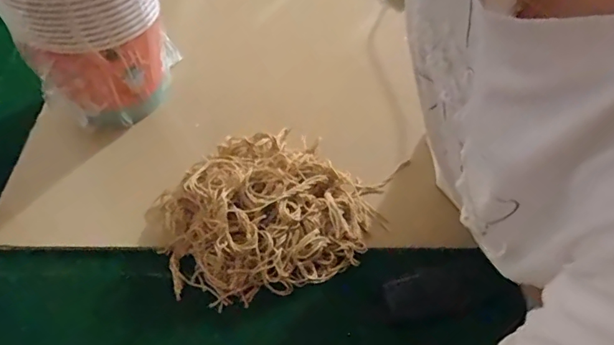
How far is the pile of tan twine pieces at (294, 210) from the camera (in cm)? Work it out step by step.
Opposite edges: (159, 251), (409, 162)
Actual size ≈ 30.0 cm
Size in the image = sqrt((409 - 159)^2 + (251 - 162)^2) = 265 px
Focal length ≈ 470 px
Depth = focal length * actual size / size in the image = 470 * 30.0 / 265 = 53.2 cm
